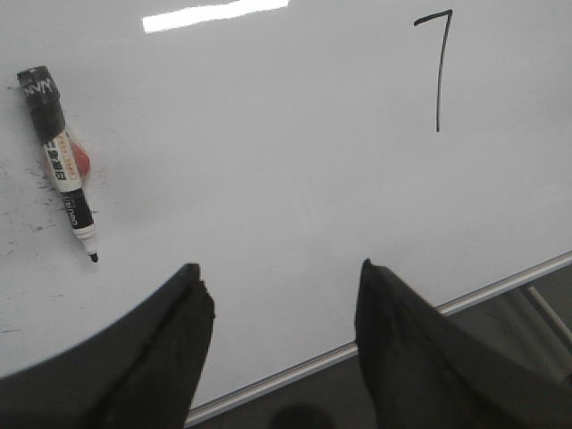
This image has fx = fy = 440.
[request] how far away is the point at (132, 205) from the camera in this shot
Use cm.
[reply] 34.5 cm.
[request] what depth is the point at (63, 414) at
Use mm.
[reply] 55 mm.
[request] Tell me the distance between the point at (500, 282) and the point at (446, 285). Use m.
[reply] 0.072 m.
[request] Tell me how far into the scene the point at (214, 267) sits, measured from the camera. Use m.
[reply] 0.384 m.
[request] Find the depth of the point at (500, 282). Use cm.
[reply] 50.2 cm.
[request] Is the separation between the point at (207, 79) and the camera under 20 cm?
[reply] No.
